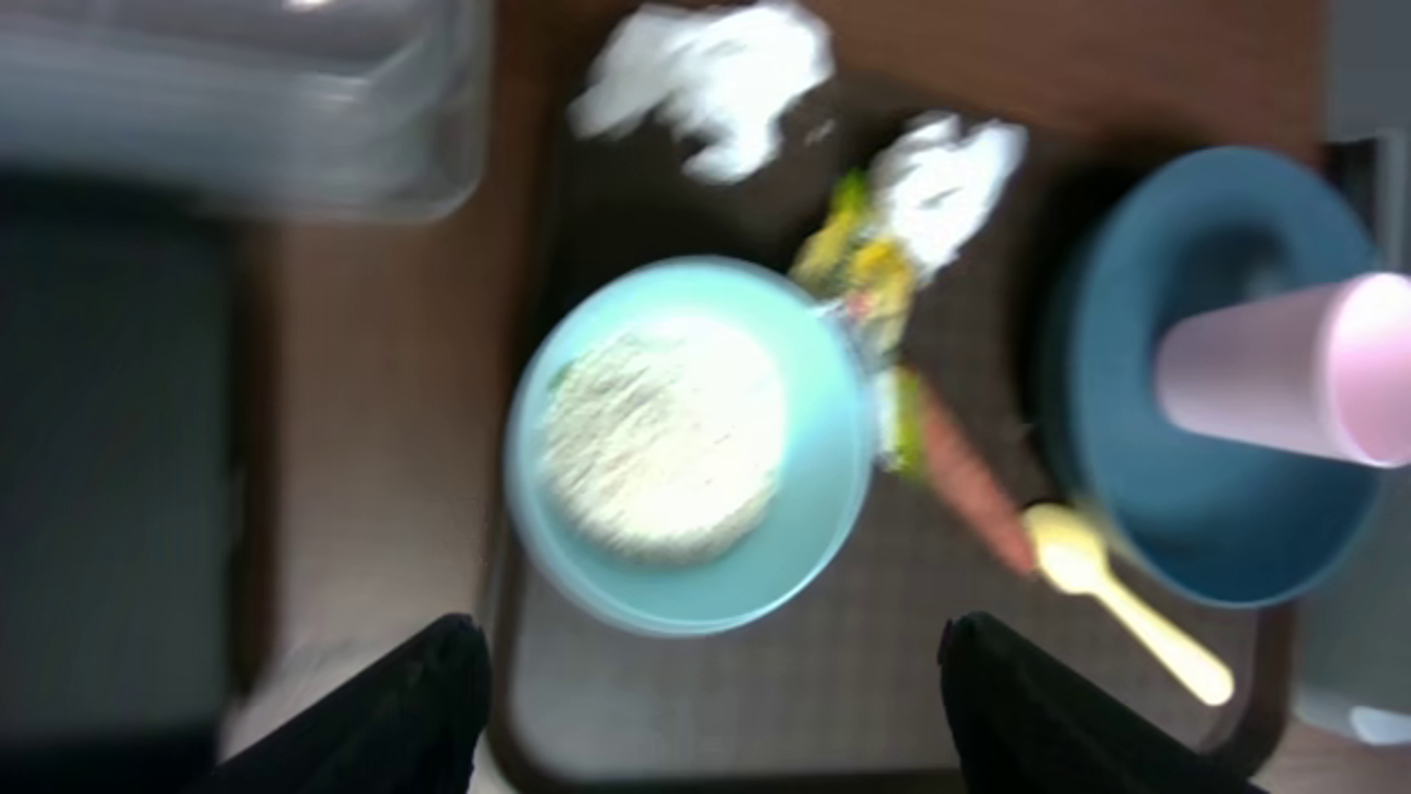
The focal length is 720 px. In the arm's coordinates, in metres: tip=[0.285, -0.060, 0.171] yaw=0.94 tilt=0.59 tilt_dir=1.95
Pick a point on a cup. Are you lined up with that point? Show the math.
Cup: at (1282, 367)
Going straight down, the gripper lands at: (554, 515)
Error right in the picture: about 0.275 m
Error up in the picture: about 0.056 m
Picture right, in the arm's axes = (cos(yaw), sin(yaw)) = (cos(0.94), sin(0.94)) = (0.590, 0.808)
Picture up, in the arm's axes = (-sin(yaw), cos(yaw)) = (-0.808, 0.590)
Move = error right * picture right + error up * picture up = 0.275 * (0.590, 0.808) + 0.056 * (-0.808, 0.590) = (0.117, 0.255) m
Goal = tip + move = (0.285, -0.060) + (0.117, 0.255) = (0.402, 0.195) m
Length of the move = sqrt(0.117^2 + 0.255^2) = 0.281 m
Lined up (within 0.02 m)? 0.281 >= 0.02, so no
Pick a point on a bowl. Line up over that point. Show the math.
Bowl: at (658, 598)
Going straight down, the gripper lands at: (554, 515)
Error right in the picture: about 0.035 m
Error up in the picture: about -0.029 m
Picture right, in the arm's axes = (cos(yaw), sin(yaw)) = (cos(0.94), sin(0.94)) = (0.590, 0.808)
Picture up, in the arm's axes = (-sin(yaw), cos(yaw)) = (-0.808, 0.590)
Move = error right * picture right + error up * picture up = 0.035 * (0.590, 0.808) + (-0.029) * (-0.808, 0.590) = (0.044, 0.011) m
Goal = tip + move = (0.285, -0.060) + (0.044, 0.011) = (0.329, -0.049) m
Length of the move = sqrt(0.044^2 + 0.011^2) = 0.045 m
Lined up already (within 0.02 m)? 0.045 >= 0.02, so no
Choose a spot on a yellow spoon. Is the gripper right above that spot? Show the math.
Yellow spoon: at (1074, 570)
Going straight down, the gripper lands at: (554, 515)
Error right in the picture: about 0.234 m
Error up in the picture: about -0.034 m
Picture right, in the arm's axes = (cos(yaw), sin(yaw)) = (cos(0.94), sin(0.94)) = (0.590, 0.808)
Picture up, in the arm's axes = (-sin(yaw), cos(yaw)) = (-0.808, 0.590)
Move = error right * picture right + error up * picture up = 0.234 * (0.590, 0.808) + (-0.034) * (-0.808, 0.590) = (0.166, 0.169) m
Goal = tip + move = (0.285, -0.060) + (0.166, 0.169) = (0.451, 0.109) m
Length of the move = sqrt(0.166^2 + 0.169^2) = 0.237 m
Lined up (within 0.02 m)? 0.237 >= 0.02, so no
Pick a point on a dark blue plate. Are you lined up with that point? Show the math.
Dark blue plate: at (1237, 517)
Going straight down, the gripper lands at: (554, 515)
Error right in the picture: about 0.333 m
Error up in the picture: about -0.012 m
Picture right, in the arm's axes = (cos(yaw), sin(yaw)) = (cos(0.94), sin(0.94)) = (0.590, 0.808)
Picture up, in the arm's axes = (-sin(yaw), cos(yaw)) = (-0.808, 0.590)
Move = error right * picture right + error up * picture up = 0.333 * (0.590, 0.808) + (-0.012) * (-0.808, 0.590) = (0.206, 0.262) m
Goal = tip + move = (0.285, -0.060) + (0.206, 0.262) = (0.491, 0.202) m
Length of the move = sqrt(0.206^2 + 0.262^2) = 0.333 m
Lined up (within 0.02 m)? 0.333 >= 0.02, so no
